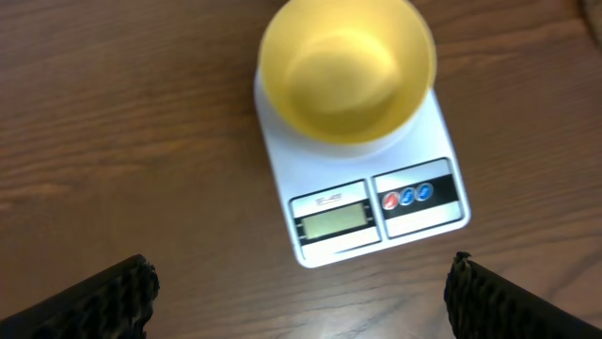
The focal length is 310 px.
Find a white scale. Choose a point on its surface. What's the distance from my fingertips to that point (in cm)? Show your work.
Where the fingertips would meet: at (300, 278), depth ~ 9.5 cm
White scale: at (372, 196), depth ~ 25.9 cm
Forward = object depth - fingertip depth = 25.9 - 9.5 = 16.4 cm
Right of the fingertips ~ 6.0 cm
Down from the fingertips ~ -1.1 cm
Straight-line distance = sqrt(forward**2 + right**2 + down**2) = sqrt(16.4**2 + 6.0**2 + (-1.1)**2) = 17.5 cm
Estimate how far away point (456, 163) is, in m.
0.26
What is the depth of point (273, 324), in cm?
26.7
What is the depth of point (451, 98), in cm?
28.7
